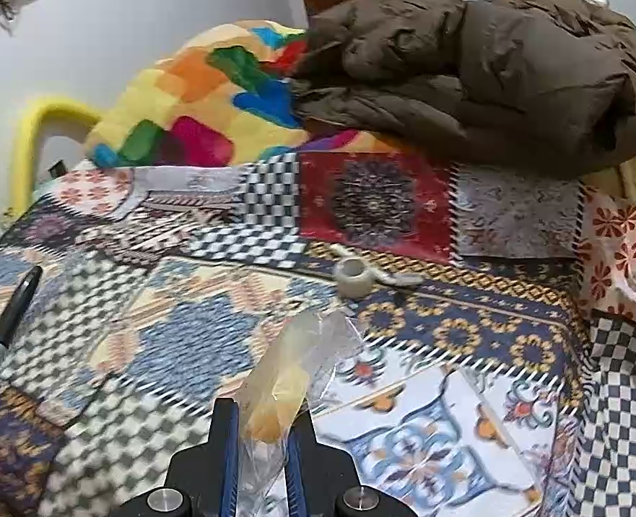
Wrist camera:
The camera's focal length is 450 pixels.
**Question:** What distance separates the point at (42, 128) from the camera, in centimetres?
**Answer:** about 121.0 cm

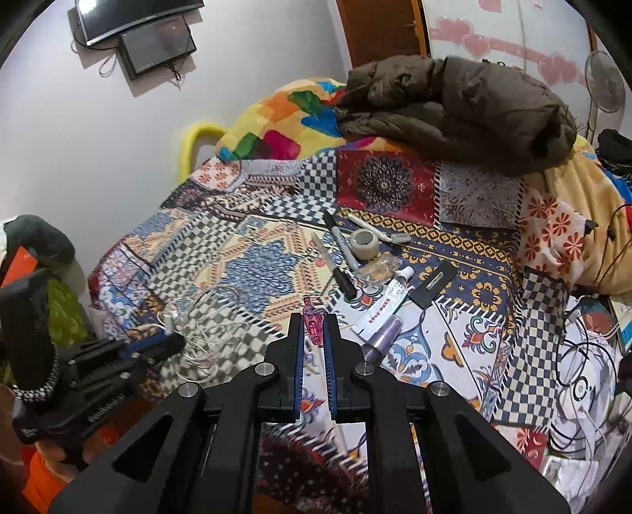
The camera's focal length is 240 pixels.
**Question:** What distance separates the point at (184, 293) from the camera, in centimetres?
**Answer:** about 36.8 cm

